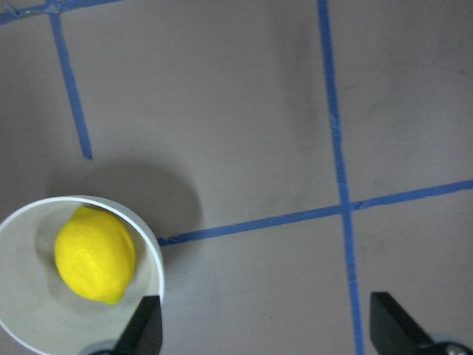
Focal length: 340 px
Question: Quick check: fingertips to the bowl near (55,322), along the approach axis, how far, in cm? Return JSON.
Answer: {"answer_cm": 16}

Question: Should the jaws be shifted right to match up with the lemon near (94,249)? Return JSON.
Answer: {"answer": false}

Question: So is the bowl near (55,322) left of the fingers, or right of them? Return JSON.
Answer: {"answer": "left"}

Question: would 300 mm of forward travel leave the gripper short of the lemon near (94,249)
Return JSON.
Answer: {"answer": false}

